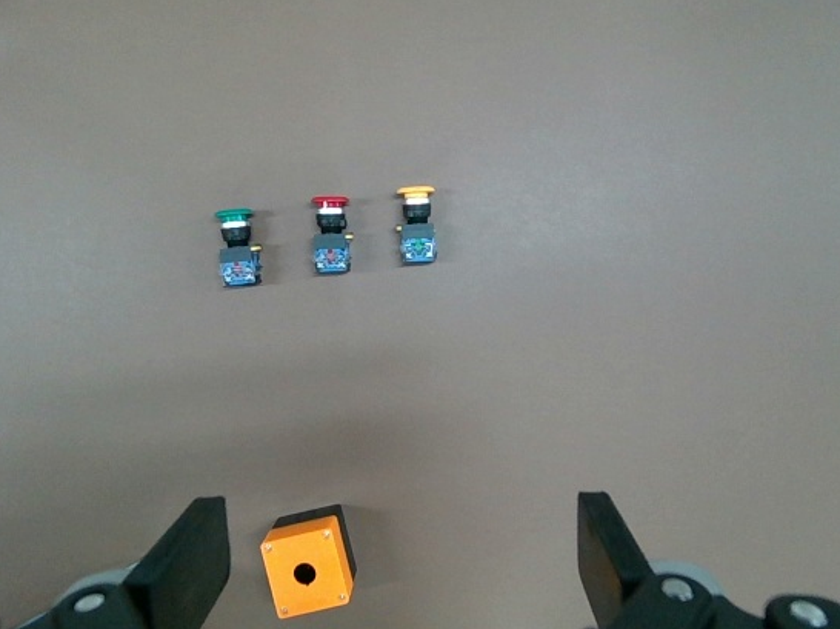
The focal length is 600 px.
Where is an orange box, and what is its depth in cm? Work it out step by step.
Location: (306, 551)
Opposite edges: (267, 572), (351, 552)
Apparent size = sqrt((351 - 267)^2 + (572 - 552)^2) = 86 px
Physical size: about 8.3 cm
Depth = focal length * physical size / apparent size = 600 * 8.3 / 86 = 57.9 cm
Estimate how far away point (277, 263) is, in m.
0.63
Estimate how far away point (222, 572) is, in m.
0.15
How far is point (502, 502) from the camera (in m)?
0.65
